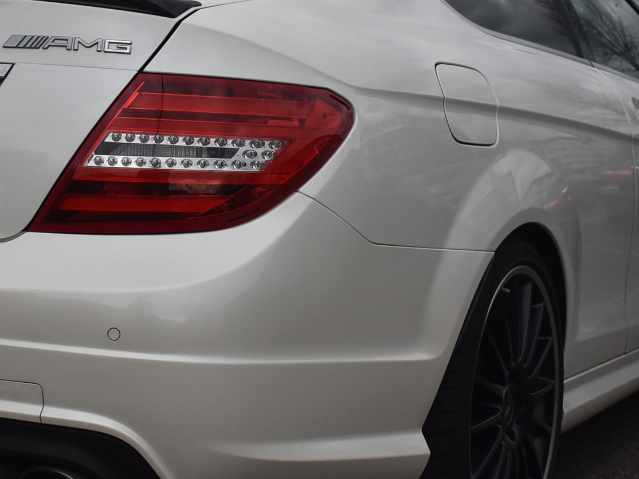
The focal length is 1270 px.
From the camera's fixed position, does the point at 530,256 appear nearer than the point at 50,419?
No

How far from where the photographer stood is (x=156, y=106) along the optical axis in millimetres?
1986

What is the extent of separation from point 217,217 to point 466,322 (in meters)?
0.67

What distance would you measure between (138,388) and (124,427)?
7 centimetres

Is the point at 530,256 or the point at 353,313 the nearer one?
the point at 353,313

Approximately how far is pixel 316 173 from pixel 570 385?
1236 mm

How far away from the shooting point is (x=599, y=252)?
10.3 feet

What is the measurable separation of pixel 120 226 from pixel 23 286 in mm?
178

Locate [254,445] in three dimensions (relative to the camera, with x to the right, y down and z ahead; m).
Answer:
(-0.10, 0.33, 2.04)

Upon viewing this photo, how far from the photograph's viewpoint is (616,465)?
3587 millimetres

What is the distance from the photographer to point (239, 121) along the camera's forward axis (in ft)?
6.60

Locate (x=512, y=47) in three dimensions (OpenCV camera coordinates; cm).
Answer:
(44, -44, 290)

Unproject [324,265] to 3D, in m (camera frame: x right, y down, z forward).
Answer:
(0.01, 0.04, 2.07)

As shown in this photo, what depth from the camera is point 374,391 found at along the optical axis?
7.26 feet

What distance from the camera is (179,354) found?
1940 millimetres

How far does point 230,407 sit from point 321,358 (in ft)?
0.64

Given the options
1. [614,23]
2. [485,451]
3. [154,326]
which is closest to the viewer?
[154,326]

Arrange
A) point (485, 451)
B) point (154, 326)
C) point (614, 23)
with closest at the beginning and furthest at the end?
point (154, 326)
point (485, 451)
point (614, 23)

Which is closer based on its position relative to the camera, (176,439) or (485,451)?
(176,439)

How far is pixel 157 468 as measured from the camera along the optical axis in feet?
6.53

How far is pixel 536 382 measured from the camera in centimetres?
285

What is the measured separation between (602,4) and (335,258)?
80.4 inches

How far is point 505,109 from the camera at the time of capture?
2682 millimetres
